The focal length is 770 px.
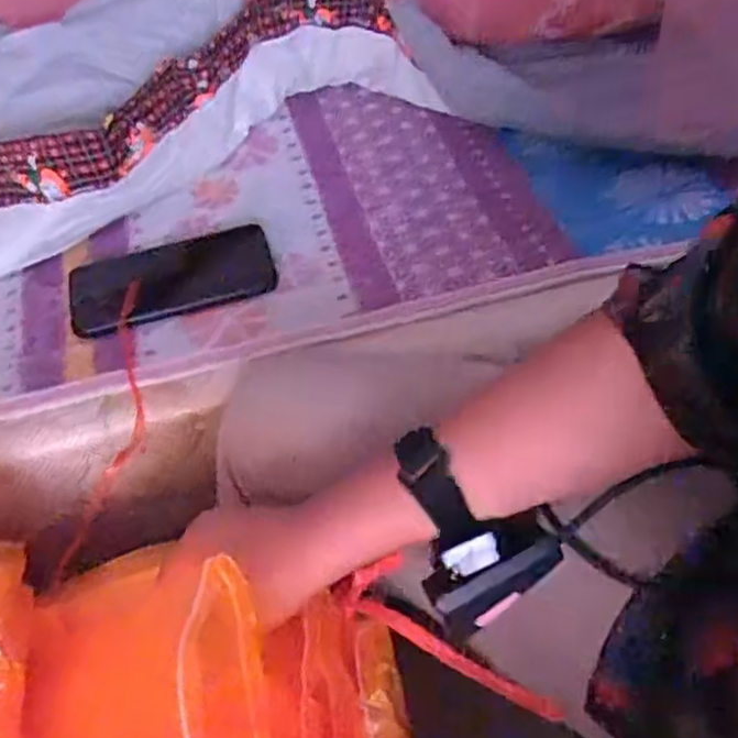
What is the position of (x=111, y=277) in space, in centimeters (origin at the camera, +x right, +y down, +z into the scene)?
(-20.3, -7.2, 58.5)

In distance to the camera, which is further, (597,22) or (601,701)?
(597,22)

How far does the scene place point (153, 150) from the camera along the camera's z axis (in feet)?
1.94

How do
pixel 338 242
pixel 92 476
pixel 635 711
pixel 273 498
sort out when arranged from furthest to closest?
pixel 338 242, pixel 92 476, pixel 273 498, pixel 635 711

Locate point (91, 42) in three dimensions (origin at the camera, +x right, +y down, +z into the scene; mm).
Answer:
(-229, -269, 606)

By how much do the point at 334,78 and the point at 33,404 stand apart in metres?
0.38

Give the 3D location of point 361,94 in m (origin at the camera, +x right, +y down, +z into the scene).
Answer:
(-0.009, -0.249, 0.687)

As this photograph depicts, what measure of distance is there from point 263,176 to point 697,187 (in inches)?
13.65

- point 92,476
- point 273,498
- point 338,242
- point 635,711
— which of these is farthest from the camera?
point 338,242

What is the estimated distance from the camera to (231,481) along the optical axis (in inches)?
18.97

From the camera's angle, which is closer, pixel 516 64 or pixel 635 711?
pixel 635 711

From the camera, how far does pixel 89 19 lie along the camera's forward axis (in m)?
0.61

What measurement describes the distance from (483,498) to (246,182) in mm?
384

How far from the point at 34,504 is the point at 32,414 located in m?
0.06

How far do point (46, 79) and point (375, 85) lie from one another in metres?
0.28

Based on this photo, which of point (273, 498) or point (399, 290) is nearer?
point (273, 498)

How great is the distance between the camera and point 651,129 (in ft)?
2.04

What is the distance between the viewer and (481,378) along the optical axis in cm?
50.3

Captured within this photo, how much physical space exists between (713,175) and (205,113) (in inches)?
15.85

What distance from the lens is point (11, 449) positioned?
0.53m

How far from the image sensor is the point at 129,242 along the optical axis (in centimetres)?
62.3

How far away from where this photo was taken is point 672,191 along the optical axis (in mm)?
601

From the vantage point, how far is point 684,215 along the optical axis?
590 millimetres
